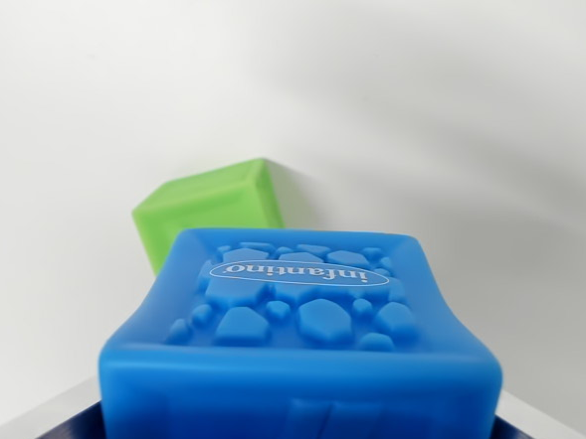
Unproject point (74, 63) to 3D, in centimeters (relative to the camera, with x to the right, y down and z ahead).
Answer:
(-10.7, -7.7, 25.0)

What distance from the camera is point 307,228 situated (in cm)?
27.2

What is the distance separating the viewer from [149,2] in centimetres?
24.2

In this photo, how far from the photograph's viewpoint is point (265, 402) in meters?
0.072

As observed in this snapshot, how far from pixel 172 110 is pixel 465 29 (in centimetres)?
14.9

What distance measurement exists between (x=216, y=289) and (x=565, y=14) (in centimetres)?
23.7

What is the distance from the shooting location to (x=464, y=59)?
24.6 centimetres

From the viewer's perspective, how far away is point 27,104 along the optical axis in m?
0.256

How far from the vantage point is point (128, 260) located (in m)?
0.278

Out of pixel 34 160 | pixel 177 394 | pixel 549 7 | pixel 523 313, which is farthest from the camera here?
pixel 523 313

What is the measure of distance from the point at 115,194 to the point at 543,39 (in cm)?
22.8

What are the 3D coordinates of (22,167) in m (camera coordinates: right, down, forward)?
(-0.140, -0.027, 0.265)

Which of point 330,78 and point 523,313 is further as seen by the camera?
point 523,313

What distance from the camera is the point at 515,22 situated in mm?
241

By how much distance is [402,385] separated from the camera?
7.3 centimetres

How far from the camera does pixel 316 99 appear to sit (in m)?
0.253

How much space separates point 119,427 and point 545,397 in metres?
0.293

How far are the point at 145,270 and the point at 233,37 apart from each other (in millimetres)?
132

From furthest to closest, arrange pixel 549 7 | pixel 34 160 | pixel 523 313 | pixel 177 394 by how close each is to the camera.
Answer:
pixel 523 313 → pixel 34 160 → pixel 549 7 → pixel 177 394

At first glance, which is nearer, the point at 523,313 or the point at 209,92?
the point at 209,92

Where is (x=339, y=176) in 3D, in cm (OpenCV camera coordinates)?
(2.5, -2.3, 26.4)

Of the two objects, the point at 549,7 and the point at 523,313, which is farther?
the point at 523,313

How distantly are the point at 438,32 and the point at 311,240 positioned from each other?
176mm
